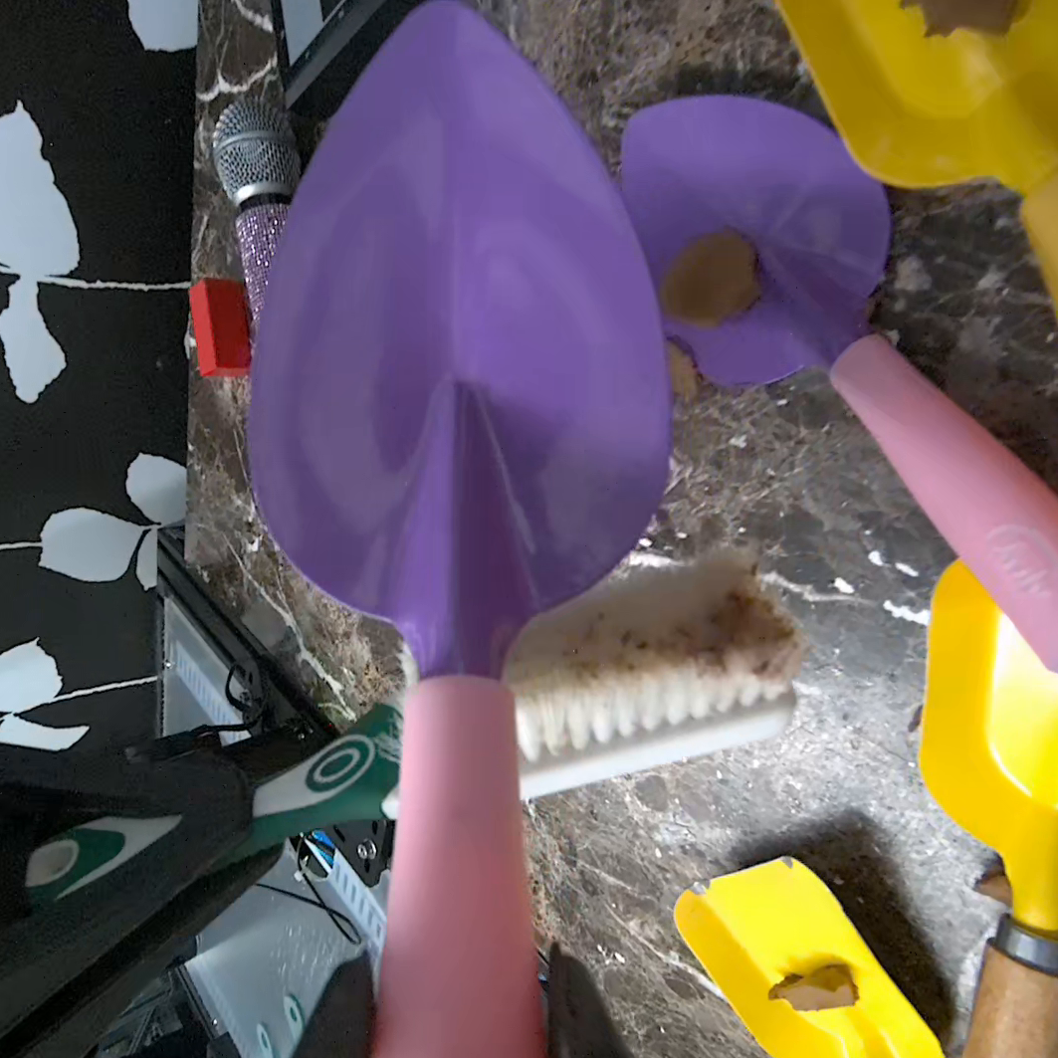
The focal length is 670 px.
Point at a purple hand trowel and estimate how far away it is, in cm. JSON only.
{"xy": [734, 163], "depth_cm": 22.2}
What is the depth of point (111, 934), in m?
0.148
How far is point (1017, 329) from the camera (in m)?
0.186
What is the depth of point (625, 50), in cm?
25.2
